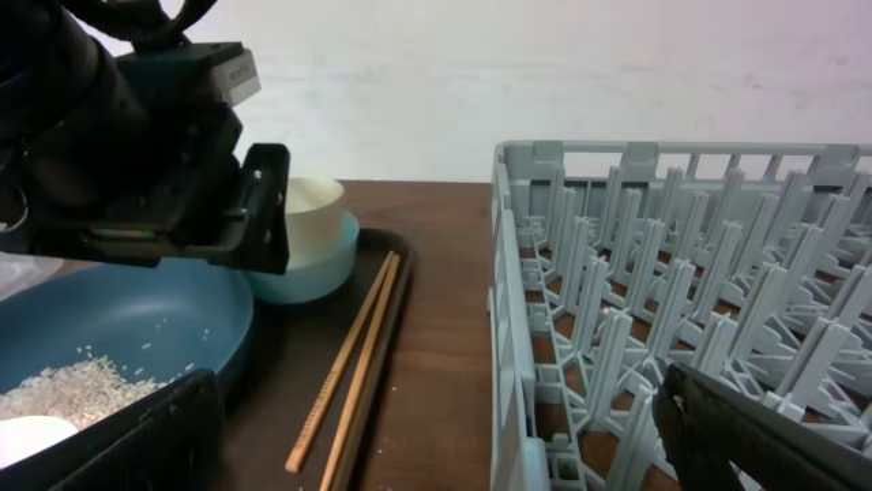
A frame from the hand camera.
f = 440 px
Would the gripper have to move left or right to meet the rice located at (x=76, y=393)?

Left

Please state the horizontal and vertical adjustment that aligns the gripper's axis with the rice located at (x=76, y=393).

Left 243 mm and down 145 mm

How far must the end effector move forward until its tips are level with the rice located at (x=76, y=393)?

155 mm

